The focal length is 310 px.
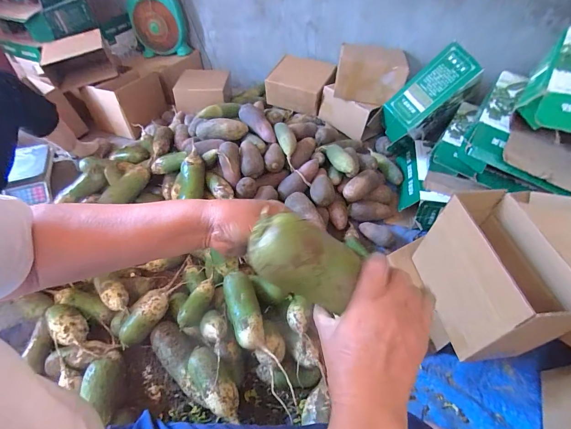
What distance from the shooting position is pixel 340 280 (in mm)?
268

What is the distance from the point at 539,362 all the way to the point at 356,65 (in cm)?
100.5

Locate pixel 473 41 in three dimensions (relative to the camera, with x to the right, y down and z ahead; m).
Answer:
(0.653, -0.599, 1.061)

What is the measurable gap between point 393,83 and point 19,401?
1244mm

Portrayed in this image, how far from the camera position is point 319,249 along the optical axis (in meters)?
0.261

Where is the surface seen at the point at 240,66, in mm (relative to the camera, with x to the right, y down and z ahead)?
(-244, -793, 1640)

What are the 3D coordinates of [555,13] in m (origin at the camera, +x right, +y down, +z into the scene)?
(0.812, -0.602, 0.918)

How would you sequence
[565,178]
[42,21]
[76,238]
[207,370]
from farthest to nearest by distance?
[42,21] > [565,178] > [207,370] > [76,238]

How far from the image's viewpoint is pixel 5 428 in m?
0.183

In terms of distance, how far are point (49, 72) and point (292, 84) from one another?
37.42 inches

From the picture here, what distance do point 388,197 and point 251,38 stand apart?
1.072 metres

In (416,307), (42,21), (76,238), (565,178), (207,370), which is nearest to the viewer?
(416,307)

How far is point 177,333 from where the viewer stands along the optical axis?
0.726m

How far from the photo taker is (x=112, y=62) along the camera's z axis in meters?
1.282

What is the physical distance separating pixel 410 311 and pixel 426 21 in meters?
1.204

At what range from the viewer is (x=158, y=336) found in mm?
723

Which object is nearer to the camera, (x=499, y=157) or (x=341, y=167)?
(x=499, y=157)

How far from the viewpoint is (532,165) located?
2.320 ft

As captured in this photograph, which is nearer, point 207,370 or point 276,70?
point 207,370

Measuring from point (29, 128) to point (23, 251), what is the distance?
1000mm

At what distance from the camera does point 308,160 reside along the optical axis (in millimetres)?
1065

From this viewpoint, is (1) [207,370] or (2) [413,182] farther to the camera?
(2) [413,182]

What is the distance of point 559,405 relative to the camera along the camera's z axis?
58.4 cm
